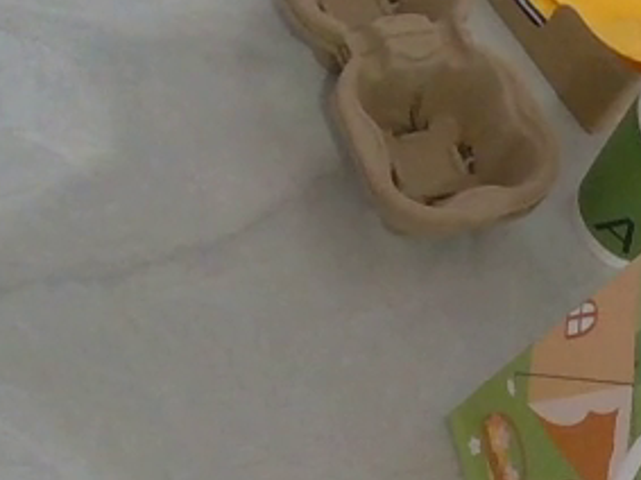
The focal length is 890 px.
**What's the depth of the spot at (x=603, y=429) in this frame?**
Depth: 30.1 cm.

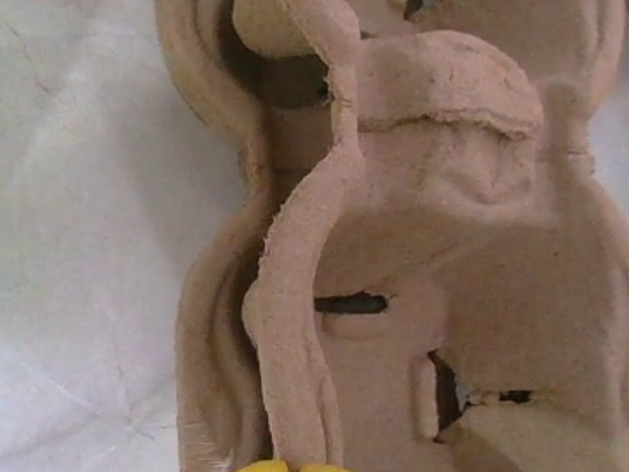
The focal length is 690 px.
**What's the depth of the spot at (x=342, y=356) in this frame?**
Depth: 13.6 cm.

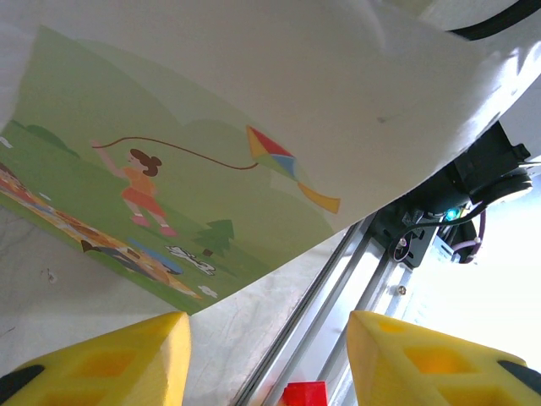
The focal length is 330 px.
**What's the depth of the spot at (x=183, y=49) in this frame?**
Depth: 6.8 cm.

